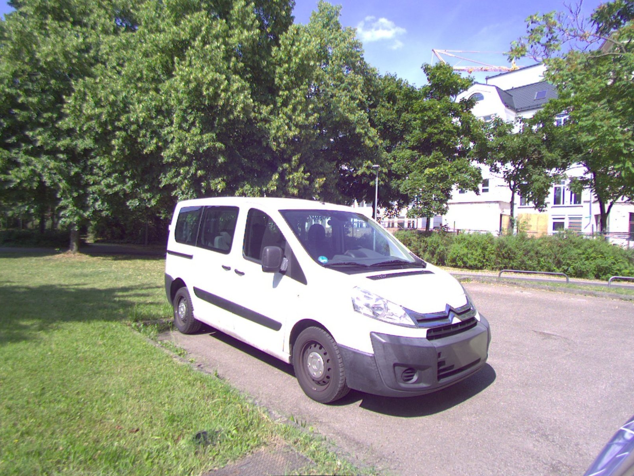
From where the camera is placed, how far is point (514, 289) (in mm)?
10810

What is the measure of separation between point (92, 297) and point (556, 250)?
16178mm

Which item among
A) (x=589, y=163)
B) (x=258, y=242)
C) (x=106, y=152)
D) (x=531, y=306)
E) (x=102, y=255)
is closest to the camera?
(x=258, y=242)

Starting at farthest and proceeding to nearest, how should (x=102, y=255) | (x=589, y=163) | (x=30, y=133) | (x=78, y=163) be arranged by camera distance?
(x=102, y=255) > (x=589, y=163) > (x=78, y=163) > (x=30, y=133)

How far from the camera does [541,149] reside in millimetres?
17397

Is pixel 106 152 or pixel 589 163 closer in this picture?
pixel 106 152

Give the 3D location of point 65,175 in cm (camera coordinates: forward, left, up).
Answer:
(1512, 969, 233)

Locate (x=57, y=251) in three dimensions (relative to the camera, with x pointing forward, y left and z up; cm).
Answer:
(2005, 1326, -65)

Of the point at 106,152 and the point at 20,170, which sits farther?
the point at 20,170

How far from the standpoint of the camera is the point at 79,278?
10.3 metres

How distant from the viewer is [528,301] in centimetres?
884

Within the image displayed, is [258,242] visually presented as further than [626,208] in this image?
No

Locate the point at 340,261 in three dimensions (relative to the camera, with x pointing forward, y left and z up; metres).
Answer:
(3.76, -0.23, -0.21)

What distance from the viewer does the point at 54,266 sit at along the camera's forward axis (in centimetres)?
1309

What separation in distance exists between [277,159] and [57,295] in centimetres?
886

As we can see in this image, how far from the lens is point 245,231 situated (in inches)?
180

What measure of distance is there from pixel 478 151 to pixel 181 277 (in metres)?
17.0

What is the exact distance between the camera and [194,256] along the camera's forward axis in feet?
17.8

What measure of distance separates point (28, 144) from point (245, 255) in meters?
15.5

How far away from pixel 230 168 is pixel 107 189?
17.5 feet

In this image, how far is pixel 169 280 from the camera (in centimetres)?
611

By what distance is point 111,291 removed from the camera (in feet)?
26.5

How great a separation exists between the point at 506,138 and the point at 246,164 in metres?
11.2
